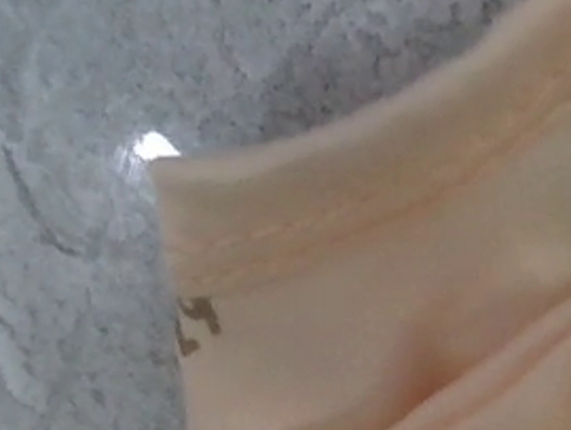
depth reading for the spot at pixel [151, 37] = 8.0 cm
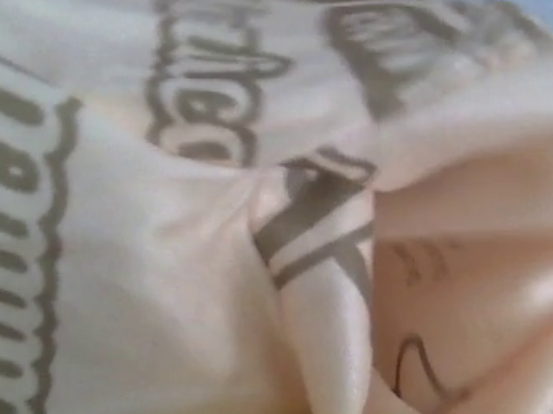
depth reading for the spot at pixel [457, 63] = 7.2 cm
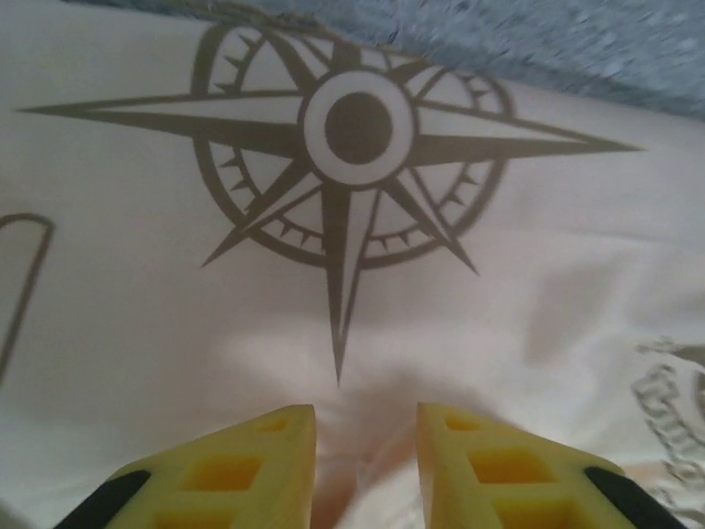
depth reading for the spot at pixel [393, 310] = 12.4 cm
